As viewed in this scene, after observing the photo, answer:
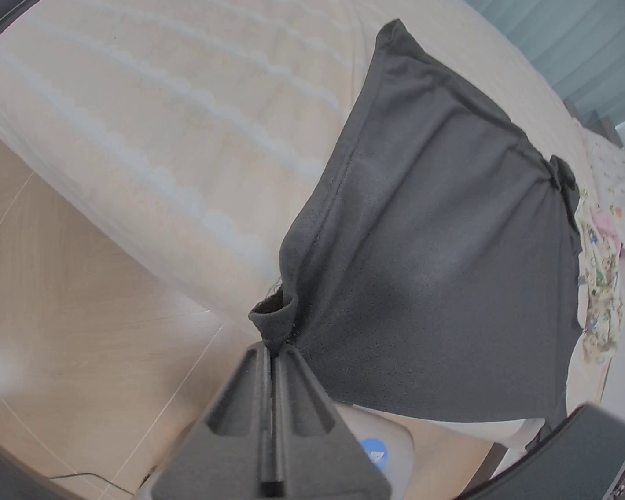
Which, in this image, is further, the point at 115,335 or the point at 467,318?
the point at 115,335

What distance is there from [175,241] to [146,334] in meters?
0.516

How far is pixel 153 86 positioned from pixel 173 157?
0.281ft

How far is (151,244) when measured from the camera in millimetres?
145

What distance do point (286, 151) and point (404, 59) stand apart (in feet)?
0.759

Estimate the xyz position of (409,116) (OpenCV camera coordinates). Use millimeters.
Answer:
(107, -136, 213)

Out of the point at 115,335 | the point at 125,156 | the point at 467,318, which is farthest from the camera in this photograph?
the point at 115,335

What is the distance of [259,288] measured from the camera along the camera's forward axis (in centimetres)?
15.1

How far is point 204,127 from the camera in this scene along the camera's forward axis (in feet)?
0.496

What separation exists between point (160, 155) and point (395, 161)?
0.636 ft

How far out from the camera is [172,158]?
0.141m

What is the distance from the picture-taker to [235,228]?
149mm

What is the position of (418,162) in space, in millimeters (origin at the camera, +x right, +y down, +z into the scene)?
(103, -80, 202)

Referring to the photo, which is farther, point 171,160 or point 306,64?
point 306,64

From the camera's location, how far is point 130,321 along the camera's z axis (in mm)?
464

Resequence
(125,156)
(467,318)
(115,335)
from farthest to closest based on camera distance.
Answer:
(115,335)
(467,318)
(125,156)

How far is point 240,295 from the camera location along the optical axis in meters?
0.151

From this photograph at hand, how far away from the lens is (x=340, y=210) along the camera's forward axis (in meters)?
0.153

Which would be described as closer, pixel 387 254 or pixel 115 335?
pixel 387 254

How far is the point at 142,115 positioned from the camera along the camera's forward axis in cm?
13.5

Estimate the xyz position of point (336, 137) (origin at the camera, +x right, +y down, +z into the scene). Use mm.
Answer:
(23, -95, 184)

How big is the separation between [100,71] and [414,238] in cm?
33.4

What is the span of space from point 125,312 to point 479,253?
708 mm
